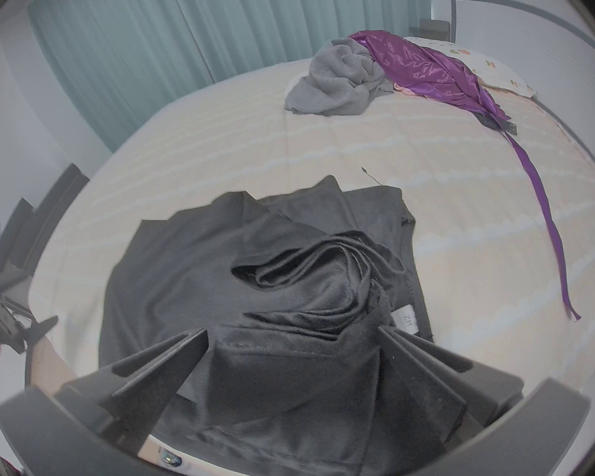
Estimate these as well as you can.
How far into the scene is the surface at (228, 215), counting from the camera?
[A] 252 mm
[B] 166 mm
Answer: [B] 166 mm
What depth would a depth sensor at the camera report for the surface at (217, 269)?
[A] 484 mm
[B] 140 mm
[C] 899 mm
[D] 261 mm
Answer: [B] 140 mm
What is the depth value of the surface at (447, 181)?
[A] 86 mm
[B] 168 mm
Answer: [B] 168 mm
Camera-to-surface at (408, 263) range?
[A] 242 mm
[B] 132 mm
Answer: [B] 132 mm
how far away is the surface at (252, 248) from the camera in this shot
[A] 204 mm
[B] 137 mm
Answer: [B] 137 mm
